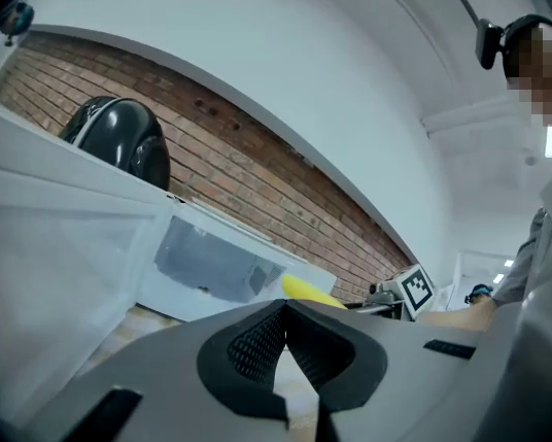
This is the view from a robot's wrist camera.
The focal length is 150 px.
Q1. What's the camera depth reading for the spot at <161, 201> in cm?
A1. about 20.2cm

Q2. Which object lies further away from the lens, the spot at <217, 183> or the spot at <382, 227>?
A2. the spot at <382, 227>

Q3. camera to the spot at <403, 202> distance pls
Measure in cm.
A3. about 87.1cm

Q4. Check if the spot at <374, 227> is closer to camera than the spot at <212, 308>. Write 1 for yes and 0 for no.
A4. 0

Q5. need distance the spot at <403, 202> to the spot at <212, 308>
Measure in cm.
A5. about 120.2cm

